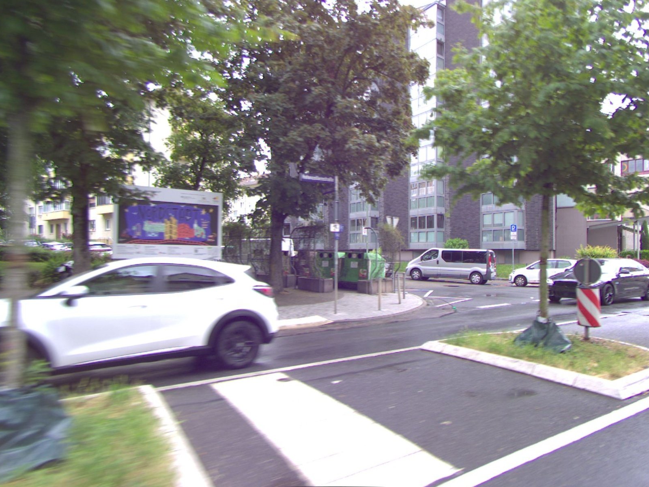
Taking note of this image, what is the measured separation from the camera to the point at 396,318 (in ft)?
42.3

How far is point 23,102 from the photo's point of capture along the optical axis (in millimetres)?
2747

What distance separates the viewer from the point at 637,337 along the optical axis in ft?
21.9

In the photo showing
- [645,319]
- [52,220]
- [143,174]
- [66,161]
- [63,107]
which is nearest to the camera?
[63,107]

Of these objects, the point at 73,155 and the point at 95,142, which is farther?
the point at 95,142

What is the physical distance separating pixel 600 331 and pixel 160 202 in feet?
36.2

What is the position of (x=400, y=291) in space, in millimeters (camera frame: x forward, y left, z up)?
(14710, -2835, -1712)

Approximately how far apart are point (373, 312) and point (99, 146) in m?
8.26

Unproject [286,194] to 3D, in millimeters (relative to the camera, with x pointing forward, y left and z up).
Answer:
(13444, 1248, 1582)

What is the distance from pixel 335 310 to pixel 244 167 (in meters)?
4.48

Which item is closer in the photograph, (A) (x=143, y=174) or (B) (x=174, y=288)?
(B) (x=174, y=288)

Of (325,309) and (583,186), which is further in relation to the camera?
(325,309)

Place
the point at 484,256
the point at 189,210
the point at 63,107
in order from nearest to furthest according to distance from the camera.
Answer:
the point at 63,107, the point at 189,210, the point at 484,256

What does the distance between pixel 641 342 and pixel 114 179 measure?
1118cm

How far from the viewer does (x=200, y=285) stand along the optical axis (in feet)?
18.0

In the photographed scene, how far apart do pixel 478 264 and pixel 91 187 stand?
18860 mm

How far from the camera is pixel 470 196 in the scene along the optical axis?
19.4 feet

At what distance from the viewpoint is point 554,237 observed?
30.1 m

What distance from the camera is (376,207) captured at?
3455cm

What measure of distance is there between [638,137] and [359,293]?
1029 centimetres

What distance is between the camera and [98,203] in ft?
169

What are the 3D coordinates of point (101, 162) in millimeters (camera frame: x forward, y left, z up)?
(9567, 5240, 1835)

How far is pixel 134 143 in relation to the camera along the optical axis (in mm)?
9248
